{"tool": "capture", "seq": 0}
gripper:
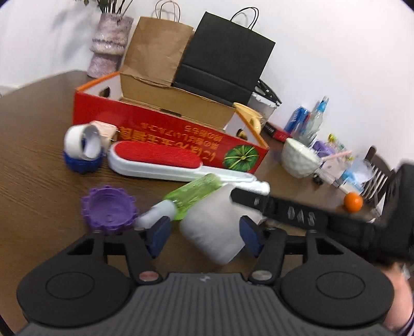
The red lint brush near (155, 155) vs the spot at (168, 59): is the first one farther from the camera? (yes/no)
No.
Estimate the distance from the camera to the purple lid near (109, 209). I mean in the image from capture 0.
The purple lid near (109, 209) sits about 16.1 cm away.
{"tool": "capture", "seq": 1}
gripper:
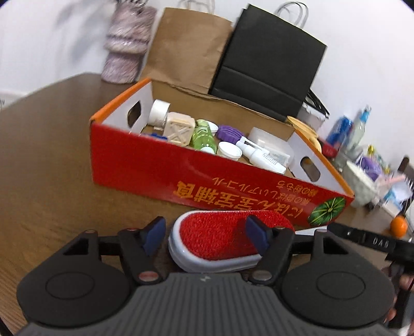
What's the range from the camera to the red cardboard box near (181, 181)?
It's 17.5 cm away.
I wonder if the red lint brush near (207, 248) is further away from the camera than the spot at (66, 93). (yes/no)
No.
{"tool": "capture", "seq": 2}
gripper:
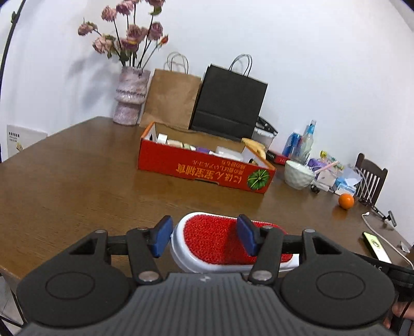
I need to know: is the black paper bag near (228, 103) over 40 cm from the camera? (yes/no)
Yes.
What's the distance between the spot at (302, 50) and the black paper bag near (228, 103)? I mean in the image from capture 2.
Best guess: 51.9 cm.
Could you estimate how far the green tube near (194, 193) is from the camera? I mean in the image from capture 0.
21.1 cm from the camera.
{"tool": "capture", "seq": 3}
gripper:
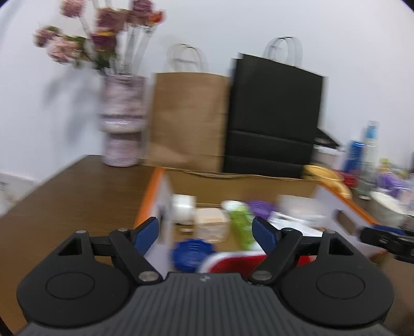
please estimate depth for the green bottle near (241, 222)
Roughly 27.8 cm from the viewpoint.
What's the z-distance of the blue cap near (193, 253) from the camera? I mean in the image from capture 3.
20.5 cm or so.
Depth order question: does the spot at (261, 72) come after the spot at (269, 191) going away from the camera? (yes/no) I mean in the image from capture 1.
Yes.
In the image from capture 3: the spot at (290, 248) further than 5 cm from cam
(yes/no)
Yes.
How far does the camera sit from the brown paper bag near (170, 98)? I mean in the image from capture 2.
74.1 cm.
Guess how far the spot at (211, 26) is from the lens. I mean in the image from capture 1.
Maybe 41.3 cm.
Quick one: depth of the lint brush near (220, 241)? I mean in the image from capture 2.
13.8 cm from the camera.
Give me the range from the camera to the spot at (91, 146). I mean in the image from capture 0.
It's about 19.9 cm away.
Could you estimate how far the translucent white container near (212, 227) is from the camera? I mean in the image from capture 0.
The camera is 16.5 cm from the translucent white container near (212, 227).
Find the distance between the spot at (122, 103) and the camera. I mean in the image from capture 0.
I'd estimate 24.1 cm.
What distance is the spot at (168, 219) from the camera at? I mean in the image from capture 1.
It's roughly 17.8 cm from the lens.
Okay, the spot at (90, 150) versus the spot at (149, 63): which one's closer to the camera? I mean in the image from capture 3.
The closer one is the spot at (149, 63).
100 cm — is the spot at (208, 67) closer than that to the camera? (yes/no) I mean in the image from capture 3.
Yes.
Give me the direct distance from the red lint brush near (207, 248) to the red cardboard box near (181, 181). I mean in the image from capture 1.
Around 6.6 cm.
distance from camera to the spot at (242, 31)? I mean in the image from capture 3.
45.2 cm.
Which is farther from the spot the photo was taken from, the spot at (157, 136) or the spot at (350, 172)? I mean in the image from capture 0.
The spot at (350, 172).
